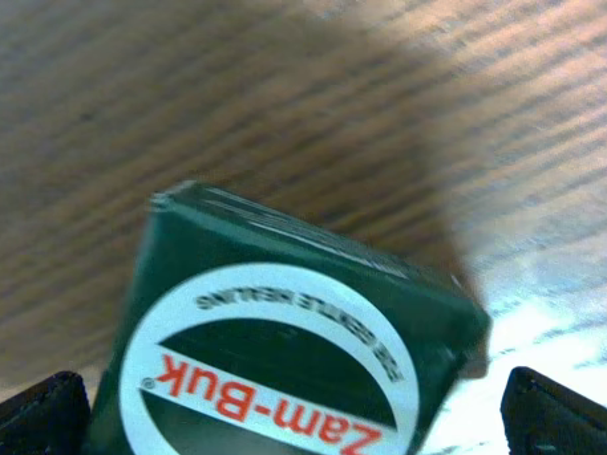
How far left or right should I steer the arm to line up with the dark green Zam-Buk box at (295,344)? I need it in centimeters. -> 0.3 cm to the right
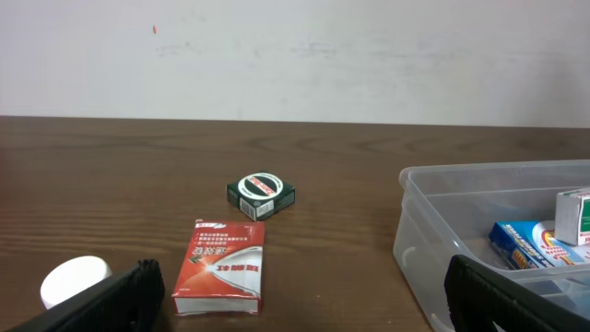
How far left or right should I steer the arm to line up with the container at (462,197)? I need it in centimeters. -> 17.4 cm to the right
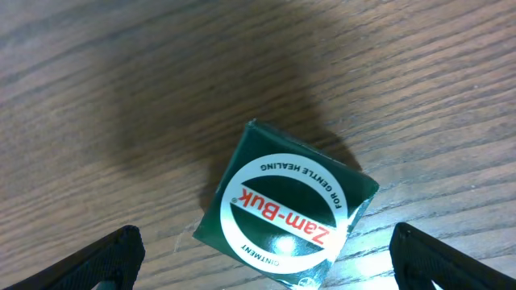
How far left or right should I steer the arm to line up with the dark green Zam-Buk box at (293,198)? I need it in centimeters. -> 1.5 cm to the right
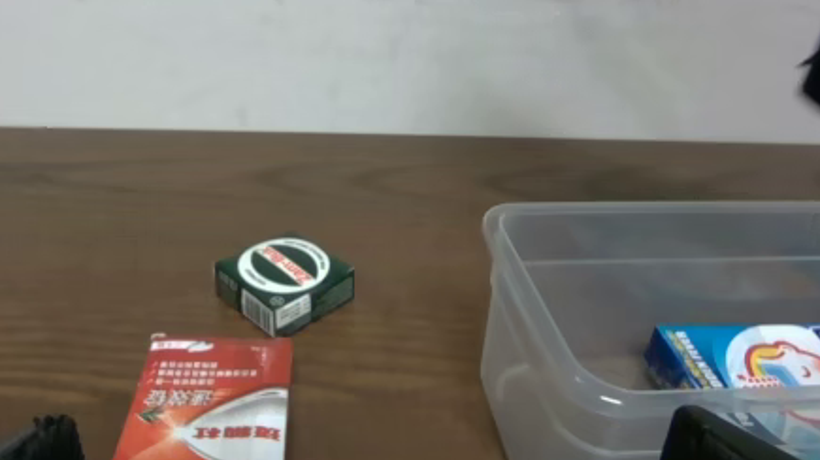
How far left or right should I steer the arm to line up with the dark green Zam-Buk box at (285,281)? I need it in centimeters. -> 4.4 cm to the left
